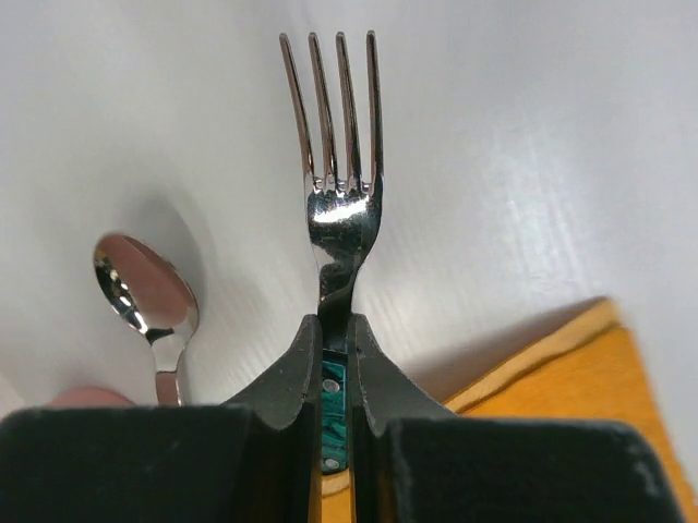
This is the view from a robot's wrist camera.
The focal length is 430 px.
**Question:** The table located at (524, 163) is how far from the camera?
**Answer:** The camera depth at the table located at (524, 163) is 16.0 cm.

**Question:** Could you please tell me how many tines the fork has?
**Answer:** Four tines.

**Question:** So how far away from us is pixel (103, 441) in this picture?
**Answer:** Relative to the camera, pixel (103, 441) sits at a depth of 3.2 cm.

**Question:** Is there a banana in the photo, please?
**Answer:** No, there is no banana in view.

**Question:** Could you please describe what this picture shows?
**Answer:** A dark two-fingered gripper is at a shiny metal fork with a green handle, above a pale surface where a metal spoon and a folded orange item that looks like cloth are also lying.

